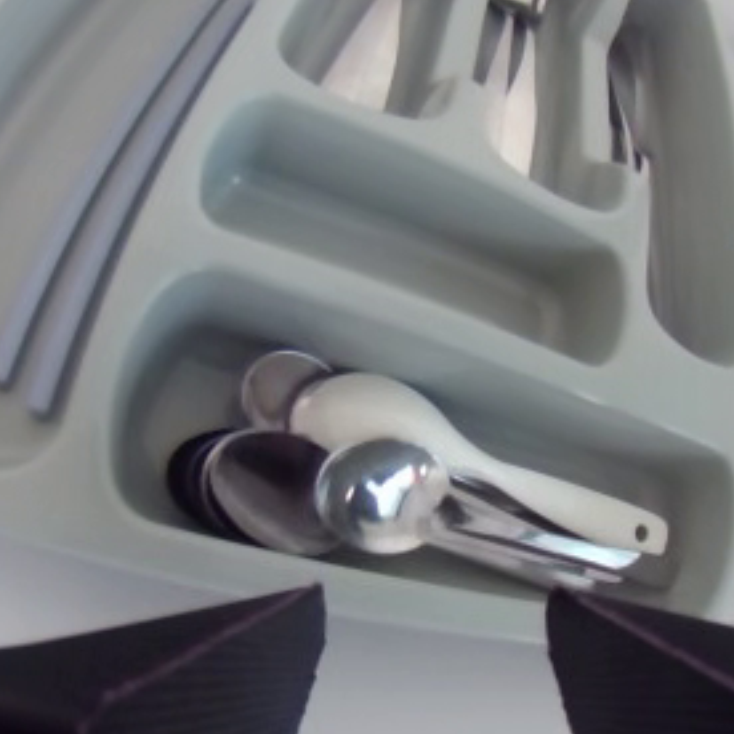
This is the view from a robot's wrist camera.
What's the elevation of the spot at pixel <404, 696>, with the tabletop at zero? 0.0 inches
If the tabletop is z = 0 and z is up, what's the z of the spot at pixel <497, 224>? 1.3 inches
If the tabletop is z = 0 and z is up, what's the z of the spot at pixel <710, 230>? 1.4 inches
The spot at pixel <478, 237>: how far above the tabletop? 1.0 inches
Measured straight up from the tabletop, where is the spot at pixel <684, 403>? 1.5 inches
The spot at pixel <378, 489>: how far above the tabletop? 1.0 inches
